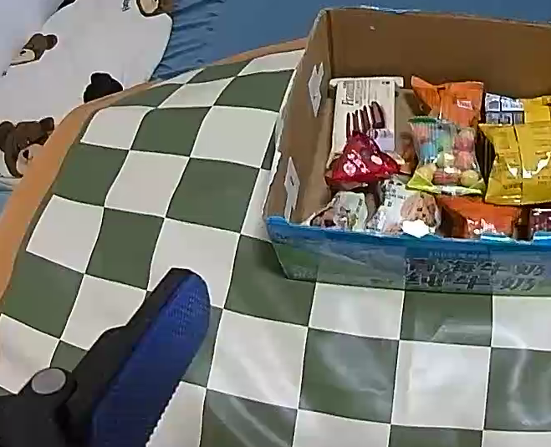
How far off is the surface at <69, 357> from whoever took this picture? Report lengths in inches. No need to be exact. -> 18
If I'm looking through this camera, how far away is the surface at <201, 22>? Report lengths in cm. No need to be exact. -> 126
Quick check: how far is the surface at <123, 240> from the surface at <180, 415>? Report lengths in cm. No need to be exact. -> 18
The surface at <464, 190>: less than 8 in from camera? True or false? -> false
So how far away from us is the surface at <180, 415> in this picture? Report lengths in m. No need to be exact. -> 0.44
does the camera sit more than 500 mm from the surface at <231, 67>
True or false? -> true
